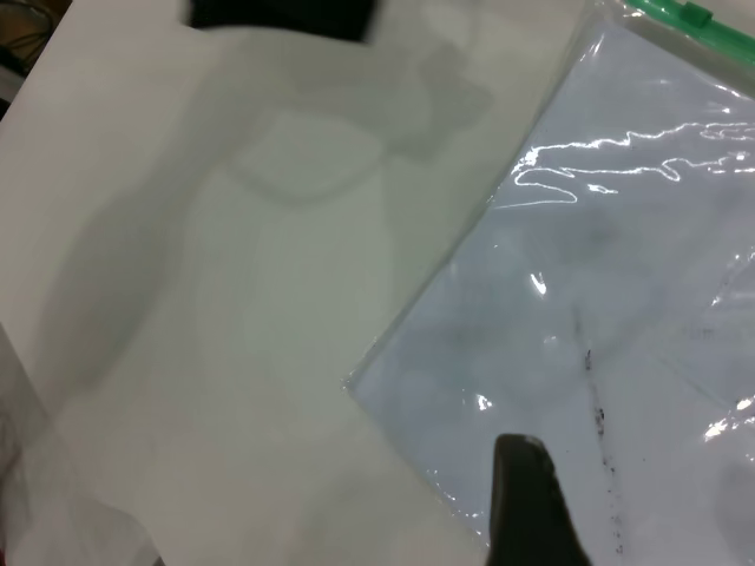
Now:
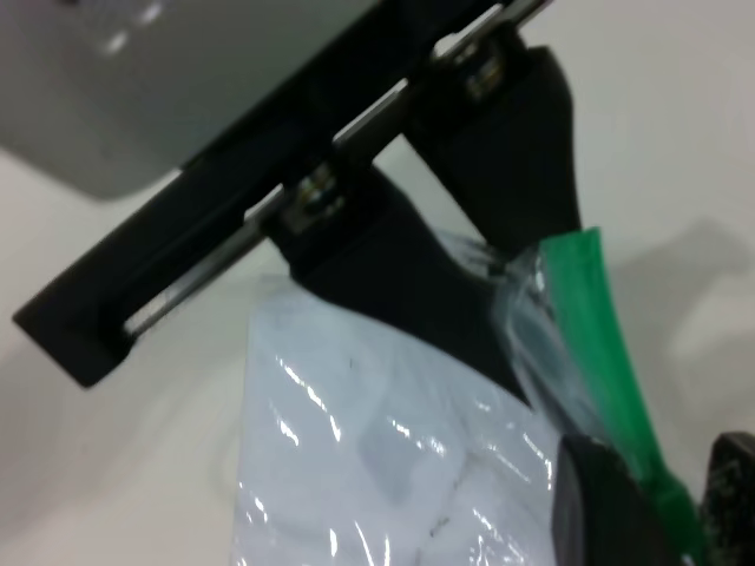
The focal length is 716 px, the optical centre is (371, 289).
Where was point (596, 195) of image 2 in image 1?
[528, 26]
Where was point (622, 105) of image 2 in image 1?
out of view
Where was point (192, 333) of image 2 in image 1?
[247, 234]
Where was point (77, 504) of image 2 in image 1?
[200, 382]
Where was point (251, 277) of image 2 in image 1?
[280, 178]
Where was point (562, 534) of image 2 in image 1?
on the gripper
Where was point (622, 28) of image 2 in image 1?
out of view
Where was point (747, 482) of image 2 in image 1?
on the gripper
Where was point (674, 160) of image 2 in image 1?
out of view
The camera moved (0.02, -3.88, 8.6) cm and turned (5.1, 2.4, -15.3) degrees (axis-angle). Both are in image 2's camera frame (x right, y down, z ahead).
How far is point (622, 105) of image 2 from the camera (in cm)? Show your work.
Match in image 1: out of view, so can't triangulate
Depth ~ 31.4 cm
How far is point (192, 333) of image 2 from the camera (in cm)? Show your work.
Match in image 1: (247, 234)
Lens distortion: small
With the camera's turn undone = (247, 234) rotated by (-5.1, -2.4, 15.3) degrees = (227, 262)
Shift in y = 262 - 333 = -71 px
Pixels from centre = 262 - 289 = -27 px
Depth = (focal length * move down - pixels from centre * move ahead) / shift = (716 * (-3.88) - (-27) * 8.6) / (-71) = (-2778.08 - (-232.2)) / (-71) = -2545.88 / (-71) = 35.9 cm
